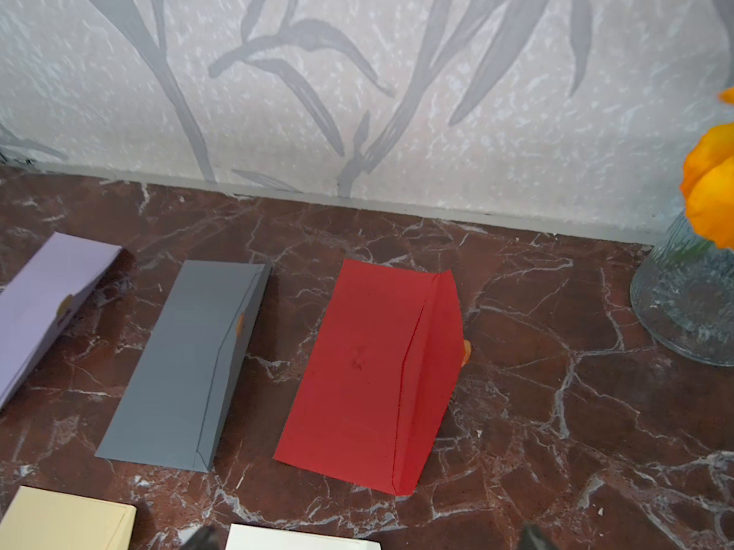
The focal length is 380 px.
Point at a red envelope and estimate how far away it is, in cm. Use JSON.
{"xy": [383, 369], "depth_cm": 37.2}
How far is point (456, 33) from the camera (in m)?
0.360
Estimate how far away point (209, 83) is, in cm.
45.2
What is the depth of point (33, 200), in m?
0.547
